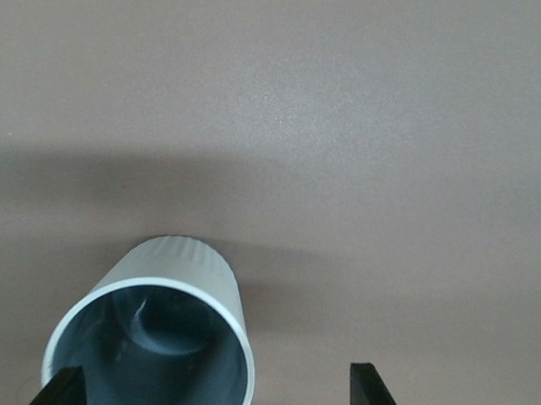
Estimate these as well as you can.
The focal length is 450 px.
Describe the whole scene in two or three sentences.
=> A pale, cup-like container with a dark, shiny interior sits at the lower left on a plain greyish-brown surface. Two black gripper tips poke in at the bottom edge, and soft shadows stretch across the surface. The rest of the surface is mostly bare.
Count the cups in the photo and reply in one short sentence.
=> There is one cup.
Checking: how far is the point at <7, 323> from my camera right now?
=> ~253 mm.
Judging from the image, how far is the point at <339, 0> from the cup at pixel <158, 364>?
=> ~224 mm.
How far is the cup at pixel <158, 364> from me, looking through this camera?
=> ~244 mm.
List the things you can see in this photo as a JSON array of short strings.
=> ["pale cup with a dark interior", "plain greyish-brown surface", "two black gripper fingertips"]
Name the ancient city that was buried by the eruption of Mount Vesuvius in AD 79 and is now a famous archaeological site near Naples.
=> Pompeii
